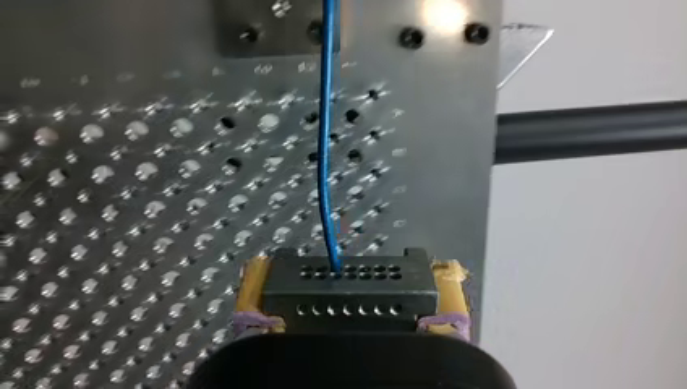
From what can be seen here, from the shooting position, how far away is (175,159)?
232 millimetres

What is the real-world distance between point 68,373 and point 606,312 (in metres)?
0.340

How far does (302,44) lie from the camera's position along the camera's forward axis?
213 millimetres

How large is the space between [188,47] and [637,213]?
280mm

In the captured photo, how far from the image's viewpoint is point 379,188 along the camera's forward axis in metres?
0.250

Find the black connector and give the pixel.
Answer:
(349,281)

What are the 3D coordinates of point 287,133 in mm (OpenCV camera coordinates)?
(-28, -36, 233)

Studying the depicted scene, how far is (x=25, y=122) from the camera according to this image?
0.712 ft

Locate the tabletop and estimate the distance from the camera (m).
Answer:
[122, 201], 0.237 m

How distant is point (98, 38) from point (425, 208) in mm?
171

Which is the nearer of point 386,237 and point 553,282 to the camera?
point 386,237

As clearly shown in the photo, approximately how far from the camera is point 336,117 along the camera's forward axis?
233mm

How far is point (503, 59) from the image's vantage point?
24.7 centimetres

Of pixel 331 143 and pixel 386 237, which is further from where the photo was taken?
pixel 386 237

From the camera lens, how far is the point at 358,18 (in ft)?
0.710

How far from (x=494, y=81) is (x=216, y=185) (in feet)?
0.474

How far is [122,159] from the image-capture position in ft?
0.751

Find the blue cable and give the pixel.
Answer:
(324, 162)

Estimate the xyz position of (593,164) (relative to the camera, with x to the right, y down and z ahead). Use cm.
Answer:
(14.8, -2.6, 29.3)

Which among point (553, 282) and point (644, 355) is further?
point (644, 355)
